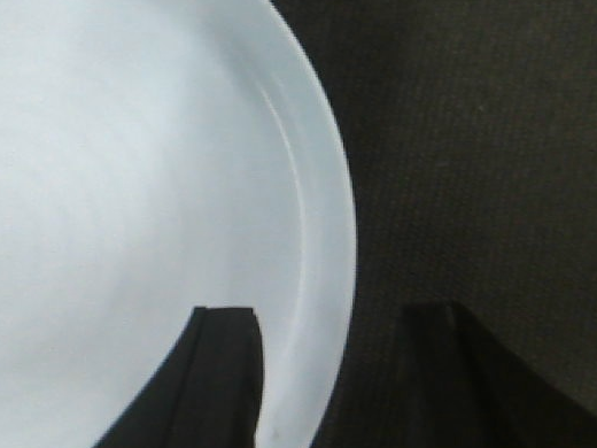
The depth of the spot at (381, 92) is 162 millimeters.
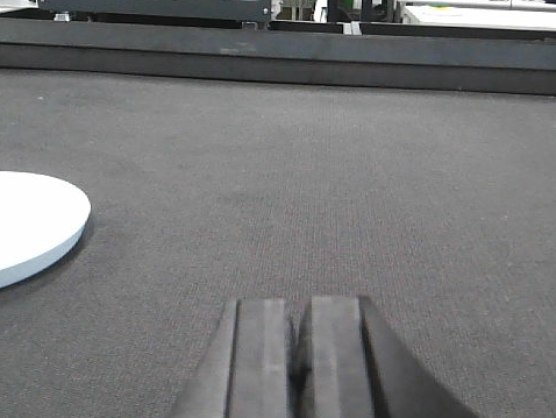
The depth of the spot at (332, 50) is 908 millimeters.
